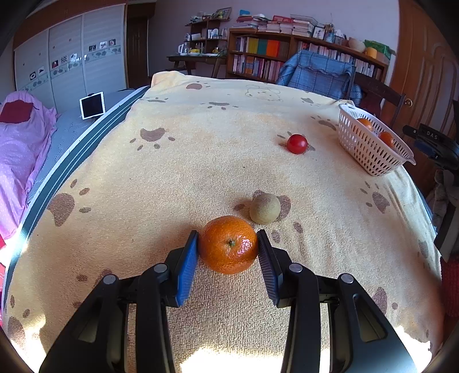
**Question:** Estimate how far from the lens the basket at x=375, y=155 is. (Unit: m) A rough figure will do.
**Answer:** 0.20 m

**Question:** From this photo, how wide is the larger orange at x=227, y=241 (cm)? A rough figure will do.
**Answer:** 4 cm

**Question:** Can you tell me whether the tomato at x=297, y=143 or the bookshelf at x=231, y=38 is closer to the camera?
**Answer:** The tomato

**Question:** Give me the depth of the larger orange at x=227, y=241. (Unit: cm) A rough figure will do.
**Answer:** 10 cm

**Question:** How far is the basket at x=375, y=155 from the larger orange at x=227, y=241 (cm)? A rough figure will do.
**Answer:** 27 cm

